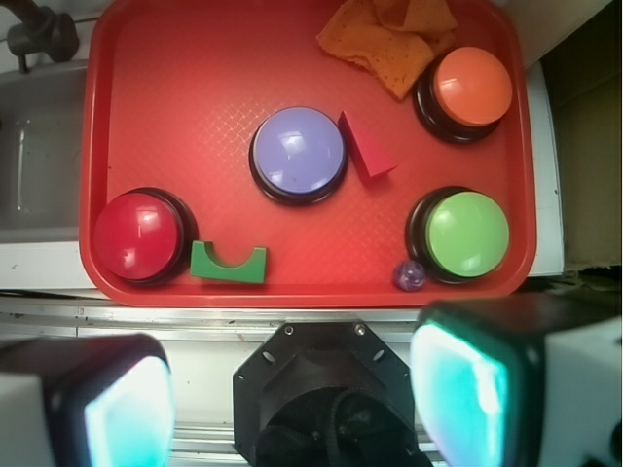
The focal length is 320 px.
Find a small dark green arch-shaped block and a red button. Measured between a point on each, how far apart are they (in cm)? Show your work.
Small dark green arch-shaped block: at (206, 267), depth: about 25.8 cm
Red button: at (137, 235), depth: about 25.0 cm
Gap across the image: about 5.9 cm
Depth gap = 25.8 - 25.0 = 0.8 cm
Total distance = sqrt(gap across the image^2 + depth gap^2) = sqrt(5.9^2 + 0.8^2) = 6.0 cm
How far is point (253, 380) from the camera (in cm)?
25.9
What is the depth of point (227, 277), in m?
0.259
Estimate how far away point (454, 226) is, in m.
0.252
